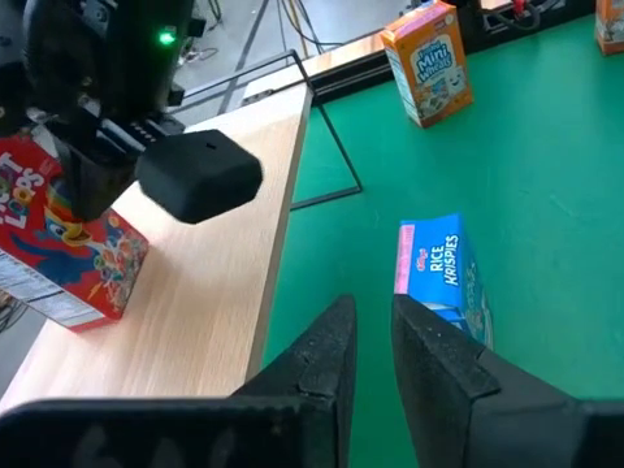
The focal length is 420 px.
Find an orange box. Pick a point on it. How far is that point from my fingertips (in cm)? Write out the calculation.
Where the fingertips would meet: pixel (374, 311), depth ~ 11.0 cm
Orange box: pixel (423, 38), depth ~ 44.4 cm
Forward = object depth - fingertip depth = 44.4 - 11.0 = 33.4 cm
Right of the fingertips ~ 8.3 cm
Down from the fingertips ~ -23.1 cm
Total distance = sqrt(forward**2 + right**2 + down**2) = sqrt(33.4**2 + 8.3**2 + (-23.1)**2) = 41.4 cm
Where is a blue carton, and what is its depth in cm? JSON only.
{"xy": [437, 272], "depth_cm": 23.3}
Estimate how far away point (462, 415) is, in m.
0.06
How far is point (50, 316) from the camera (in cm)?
28.1
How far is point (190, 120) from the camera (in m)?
3.00
